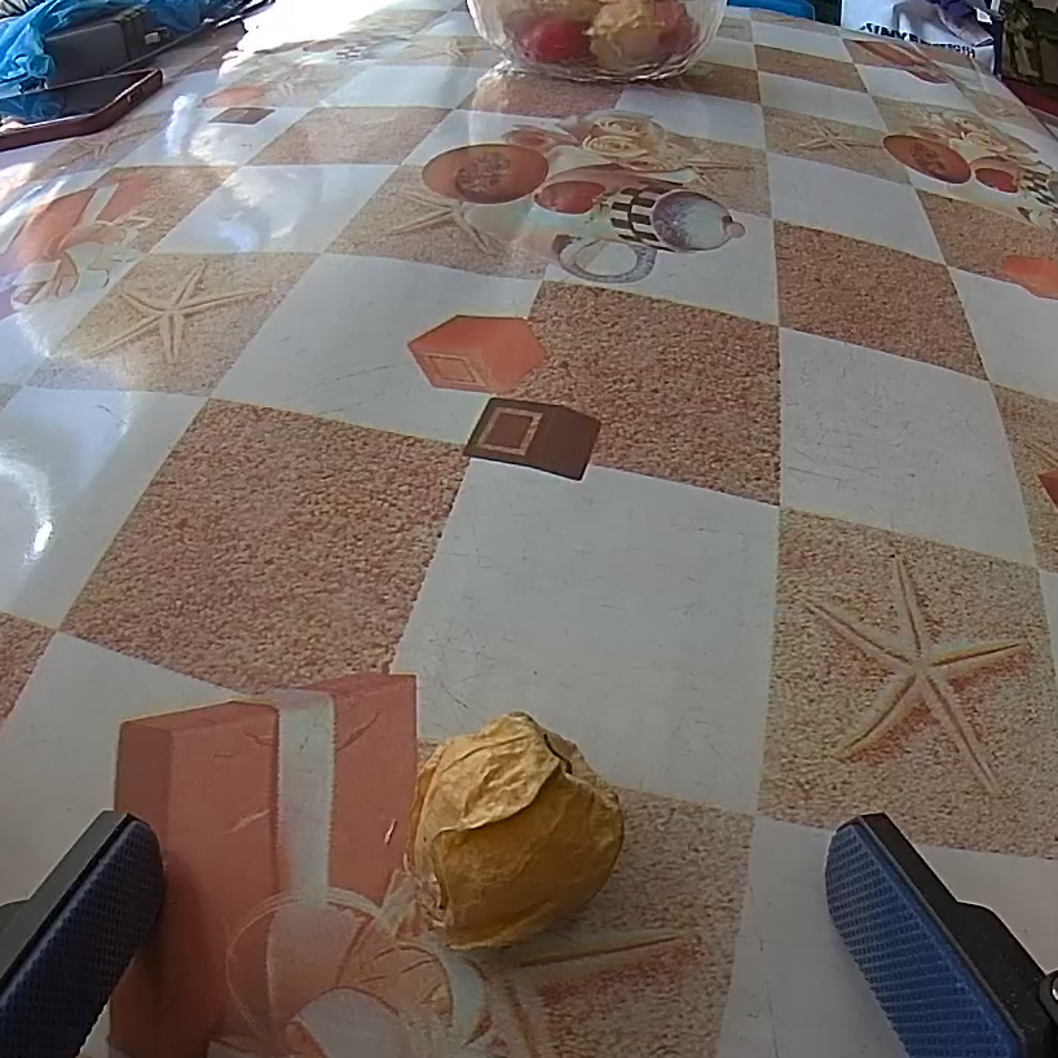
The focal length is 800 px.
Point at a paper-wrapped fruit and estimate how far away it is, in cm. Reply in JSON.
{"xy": [515, 832], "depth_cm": 9.1}
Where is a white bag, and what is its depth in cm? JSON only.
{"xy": [916, 14], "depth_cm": 108.0}
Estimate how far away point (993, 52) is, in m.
1.058
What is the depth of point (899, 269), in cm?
21.2
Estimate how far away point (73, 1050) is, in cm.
7.4
